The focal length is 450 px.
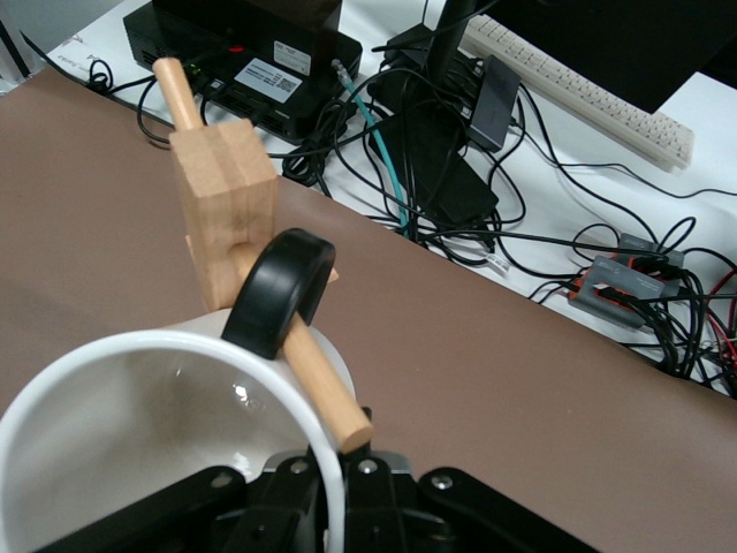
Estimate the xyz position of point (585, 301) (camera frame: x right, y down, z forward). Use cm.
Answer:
(26.9, 2.5, 56.1)

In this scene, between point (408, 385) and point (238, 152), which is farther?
point (408, 385)

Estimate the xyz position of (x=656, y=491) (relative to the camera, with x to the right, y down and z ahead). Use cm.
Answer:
(30.4, 22.4, 47.2)

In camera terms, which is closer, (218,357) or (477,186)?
(218,357)

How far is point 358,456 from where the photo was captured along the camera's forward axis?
0.405 feet

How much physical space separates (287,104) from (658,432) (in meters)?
0.588

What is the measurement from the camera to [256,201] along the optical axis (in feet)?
0.448

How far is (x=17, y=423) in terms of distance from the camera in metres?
0.116

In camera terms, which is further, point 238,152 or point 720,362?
point 720,362

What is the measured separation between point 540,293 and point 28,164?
2.042ft

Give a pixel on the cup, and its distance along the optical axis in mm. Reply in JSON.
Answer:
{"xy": [138, 380], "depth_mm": 158}

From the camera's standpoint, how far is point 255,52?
0.579m

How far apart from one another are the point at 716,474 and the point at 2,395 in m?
0.726

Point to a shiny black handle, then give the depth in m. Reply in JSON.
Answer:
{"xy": [276, 289], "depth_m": 0.121}

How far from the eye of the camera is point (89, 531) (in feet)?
0.305

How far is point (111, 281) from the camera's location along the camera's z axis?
1.484 feet

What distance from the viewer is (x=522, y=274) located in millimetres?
577

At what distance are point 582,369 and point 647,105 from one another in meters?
0.341

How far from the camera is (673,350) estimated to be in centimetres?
50.4
